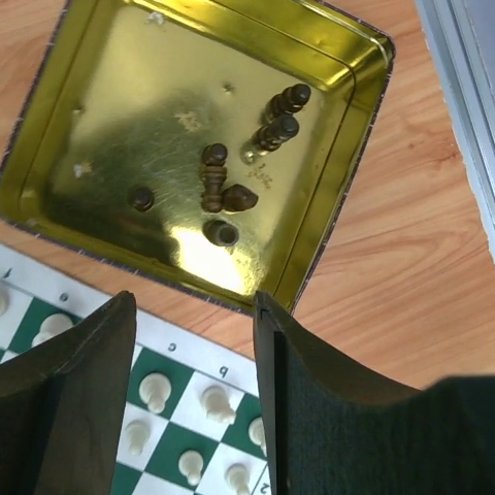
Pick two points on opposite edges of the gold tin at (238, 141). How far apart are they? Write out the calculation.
Physical span ≈ 17.6 cm
Edges: (40, 67), (349, 183)
Span in pixels = √((349 − 40)² + (183 − 67)²) = 330 px
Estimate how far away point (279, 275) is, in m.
0.290
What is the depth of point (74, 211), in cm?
27.0
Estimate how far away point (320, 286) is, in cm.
29.8
